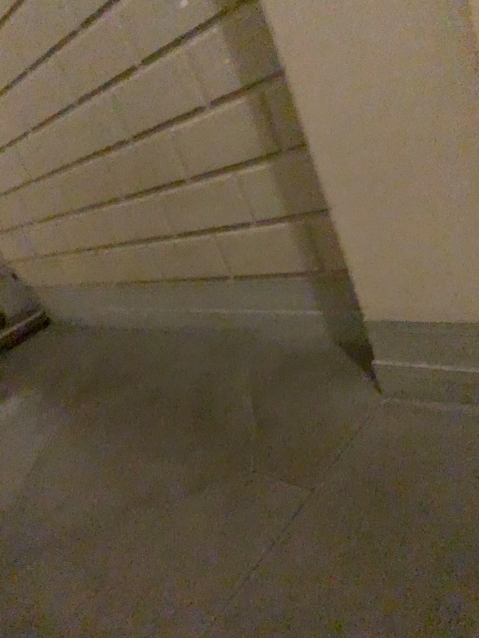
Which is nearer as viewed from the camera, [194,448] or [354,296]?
[354,296]

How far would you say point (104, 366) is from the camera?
350cm

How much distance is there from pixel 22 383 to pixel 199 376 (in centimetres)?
166

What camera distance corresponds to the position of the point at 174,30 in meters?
2.19

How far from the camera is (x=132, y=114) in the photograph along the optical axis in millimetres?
2648

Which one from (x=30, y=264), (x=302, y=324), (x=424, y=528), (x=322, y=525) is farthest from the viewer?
(x=30, y=264)

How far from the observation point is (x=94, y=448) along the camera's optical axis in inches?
101

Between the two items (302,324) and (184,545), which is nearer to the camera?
(184,545)

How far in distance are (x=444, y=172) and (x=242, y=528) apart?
1.24m

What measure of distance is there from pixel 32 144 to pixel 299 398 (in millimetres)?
2479

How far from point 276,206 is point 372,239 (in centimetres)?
74

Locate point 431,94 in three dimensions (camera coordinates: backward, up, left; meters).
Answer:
(-1.35, 0.56, -0.49)

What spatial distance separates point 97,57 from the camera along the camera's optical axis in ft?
8.46

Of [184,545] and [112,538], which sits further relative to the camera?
[112,538]

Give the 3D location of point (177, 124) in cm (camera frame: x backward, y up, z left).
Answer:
(-248, 88, 29)

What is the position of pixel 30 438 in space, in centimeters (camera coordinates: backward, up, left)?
(-295, -71, 116)

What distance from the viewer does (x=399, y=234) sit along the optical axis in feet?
5.34

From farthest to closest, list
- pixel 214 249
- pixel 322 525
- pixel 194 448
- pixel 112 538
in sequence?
pixel 214 249 > pixel 194 448 > pixel 112 538 > pixel 322 525

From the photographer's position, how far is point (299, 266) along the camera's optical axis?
2.48 m

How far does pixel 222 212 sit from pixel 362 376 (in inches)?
41.5

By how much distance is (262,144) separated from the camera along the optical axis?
2.23m

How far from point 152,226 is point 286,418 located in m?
1.47

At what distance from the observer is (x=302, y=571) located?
148cm
